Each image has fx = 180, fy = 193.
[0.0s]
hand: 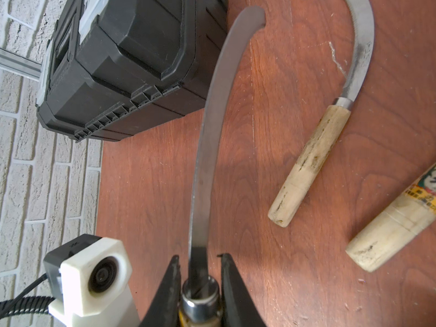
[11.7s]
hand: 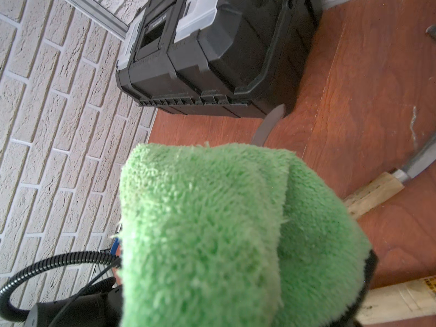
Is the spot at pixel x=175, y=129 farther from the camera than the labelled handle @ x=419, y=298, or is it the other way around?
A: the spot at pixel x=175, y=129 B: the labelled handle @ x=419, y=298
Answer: A
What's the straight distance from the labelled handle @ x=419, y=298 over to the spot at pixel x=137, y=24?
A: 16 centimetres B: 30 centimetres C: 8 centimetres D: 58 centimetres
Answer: D
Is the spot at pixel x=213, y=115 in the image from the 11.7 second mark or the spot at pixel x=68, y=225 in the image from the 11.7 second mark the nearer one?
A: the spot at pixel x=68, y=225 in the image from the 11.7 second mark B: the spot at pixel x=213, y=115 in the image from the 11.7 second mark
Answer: B
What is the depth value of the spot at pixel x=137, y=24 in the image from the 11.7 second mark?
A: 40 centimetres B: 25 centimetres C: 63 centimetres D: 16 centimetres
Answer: A
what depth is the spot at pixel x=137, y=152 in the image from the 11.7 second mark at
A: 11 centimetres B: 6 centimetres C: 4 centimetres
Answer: B
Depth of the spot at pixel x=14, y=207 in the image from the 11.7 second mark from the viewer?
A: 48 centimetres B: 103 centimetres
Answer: A
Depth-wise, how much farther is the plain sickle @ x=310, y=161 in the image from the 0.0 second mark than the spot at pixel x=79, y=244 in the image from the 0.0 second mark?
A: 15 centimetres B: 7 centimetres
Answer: B
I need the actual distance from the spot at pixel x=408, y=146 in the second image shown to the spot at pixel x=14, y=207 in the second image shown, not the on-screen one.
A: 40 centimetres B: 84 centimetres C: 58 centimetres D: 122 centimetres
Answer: B
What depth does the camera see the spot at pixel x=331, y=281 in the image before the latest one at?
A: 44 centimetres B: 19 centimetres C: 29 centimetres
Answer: B
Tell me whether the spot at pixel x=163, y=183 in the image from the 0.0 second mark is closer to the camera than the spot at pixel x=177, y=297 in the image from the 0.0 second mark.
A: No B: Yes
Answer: A
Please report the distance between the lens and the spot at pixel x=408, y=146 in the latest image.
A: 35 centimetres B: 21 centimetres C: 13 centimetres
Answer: B
